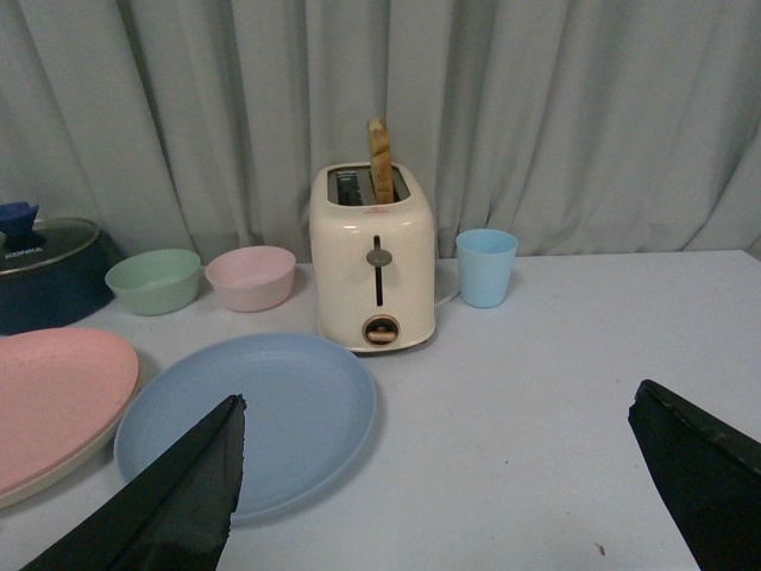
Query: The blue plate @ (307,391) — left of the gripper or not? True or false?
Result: true
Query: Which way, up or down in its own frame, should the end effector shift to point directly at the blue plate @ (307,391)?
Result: down
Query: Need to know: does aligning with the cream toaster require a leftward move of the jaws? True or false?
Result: true
